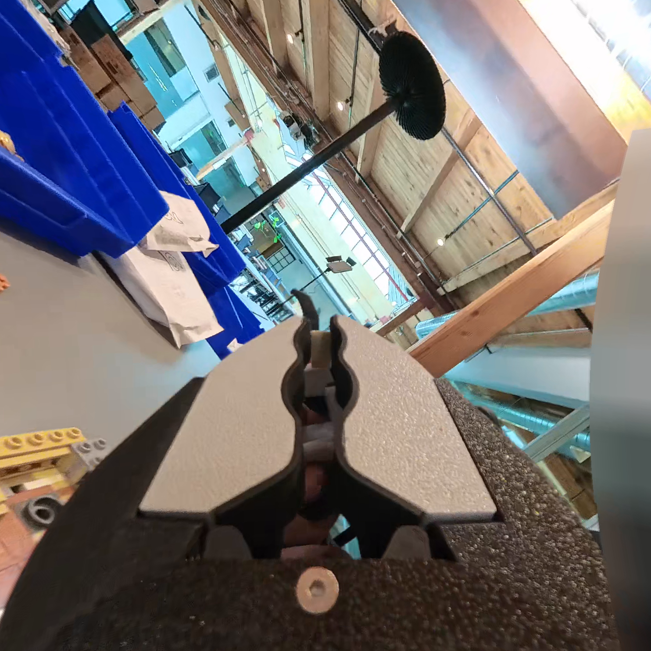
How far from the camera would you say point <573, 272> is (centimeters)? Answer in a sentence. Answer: Seen from the camera, point <573, 272> lies at a depth of 170.6cm.
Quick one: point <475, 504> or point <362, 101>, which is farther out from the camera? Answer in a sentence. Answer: Of the pair point <362, 101> and point <475, 504>, the one farther out is point <362, 101>.
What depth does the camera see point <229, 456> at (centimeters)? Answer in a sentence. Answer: Point <229, 456> has a depth from the camera of 7.1cm.
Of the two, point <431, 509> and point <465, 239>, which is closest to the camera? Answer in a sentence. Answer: Of point <431, 509> and point <465, 239>, nearest the camera position is point <431, 509>.
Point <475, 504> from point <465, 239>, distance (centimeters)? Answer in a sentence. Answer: A straight line from point <475, 504> to point <465, 239> would be 547.4cm long.
